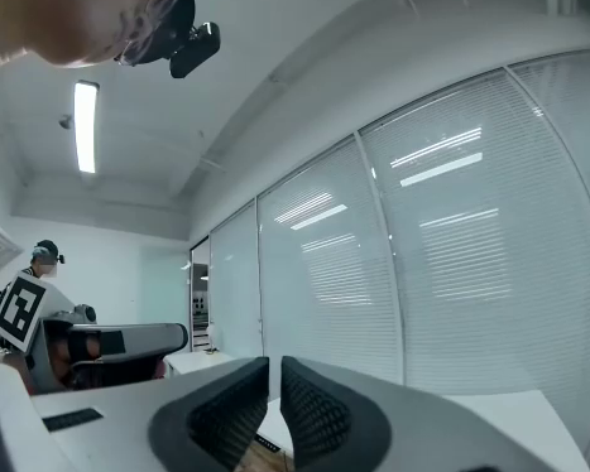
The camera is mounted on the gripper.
- Distance from camera to point (145, 173) minus distance to point (421, 255): what is it? Don't use digits.
- One hundred sixty-nine centimetres.
- Work out whether point (145, 216) or point (245, 309) is the more distant one.
- Point (145, 216).
- Verify: point (365, 100) has smaller depth from the camera than point (284, 104).
- Yes.
- Between point (365, 100) and point (245, 309), what's the distance? Don't use digits.
- One hundred ninety-nine centimetres.
- Report the depth value at point (302, 309). Don't use digits.
- One hundred twenty-six centimetres.
